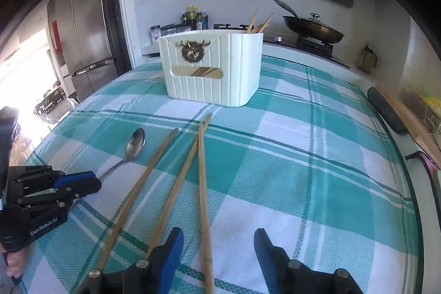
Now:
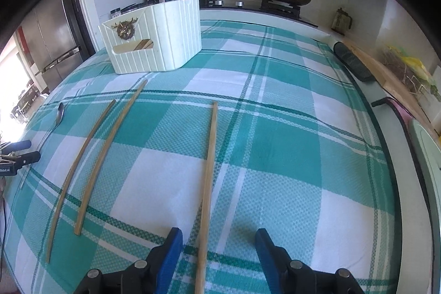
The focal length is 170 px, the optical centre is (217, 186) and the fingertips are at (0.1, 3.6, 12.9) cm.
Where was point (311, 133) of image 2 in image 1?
[365, 190]
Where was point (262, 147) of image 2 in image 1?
[334, 205]
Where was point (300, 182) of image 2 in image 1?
[362, 237]
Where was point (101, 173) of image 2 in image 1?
[174, 215]
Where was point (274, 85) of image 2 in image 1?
[332, 138]
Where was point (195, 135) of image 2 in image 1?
[279, 189]
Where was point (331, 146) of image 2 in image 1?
[379, 201]
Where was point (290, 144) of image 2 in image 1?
[352, 202]
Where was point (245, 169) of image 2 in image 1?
[324, 226]
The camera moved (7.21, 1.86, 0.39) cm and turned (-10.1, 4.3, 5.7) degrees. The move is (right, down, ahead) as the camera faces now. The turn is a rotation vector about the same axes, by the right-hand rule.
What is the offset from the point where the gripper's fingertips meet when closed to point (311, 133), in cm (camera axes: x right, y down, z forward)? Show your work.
Match in image 1: (365, 190)
Lens distortion: too large to triangulate
Estimated depth ~ 16.6 cm
Right of the camera ~ 10.6 cm
Down from the camera ~ -6.0 cm
From the fingertips = (right, down, depth) - fingertips = (10.6, -6.0, 16.6) - (0.1, 3.6, 12.9) = (10.5, -9.6, 3.7) cm
Would closing now pinch that exact spot? no
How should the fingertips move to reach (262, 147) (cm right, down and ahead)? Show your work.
Match in image 1: (334, 205)
Lens distortion: too large to triangulate
Estimated depth ~ 15.8 cm
Right of the camera ~ 4.3 cm
Down from the camera ~ -3.8 cm
From the fingertips = (right, down, depth) - fingertips = (4.3, -3.8, 15.8) - (0.1, 3.6, 12.9) = (4.2, -7.4, 2.9) cm
Would closing now pinch that exact spot? no
